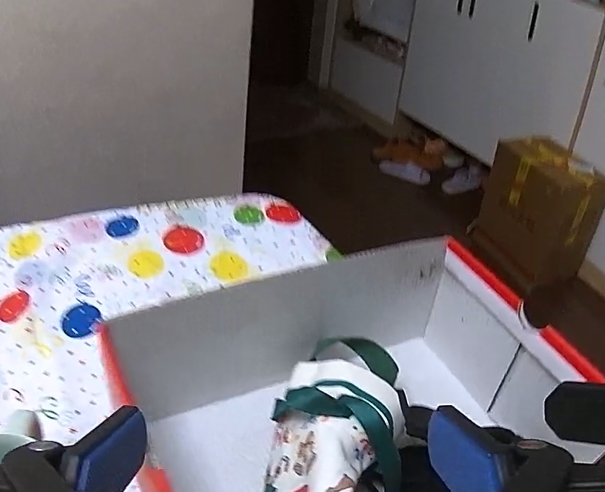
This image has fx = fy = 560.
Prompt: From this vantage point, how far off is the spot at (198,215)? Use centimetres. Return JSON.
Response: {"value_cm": 60.0}

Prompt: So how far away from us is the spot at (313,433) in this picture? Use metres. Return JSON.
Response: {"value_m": 0.289}

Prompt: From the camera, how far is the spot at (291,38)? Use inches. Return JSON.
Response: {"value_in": 114.9}

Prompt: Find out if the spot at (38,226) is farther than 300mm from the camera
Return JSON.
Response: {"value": true}

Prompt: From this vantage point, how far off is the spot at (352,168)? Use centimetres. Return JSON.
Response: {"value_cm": 237.1}

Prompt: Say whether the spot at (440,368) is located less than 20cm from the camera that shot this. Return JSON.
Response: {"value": false}

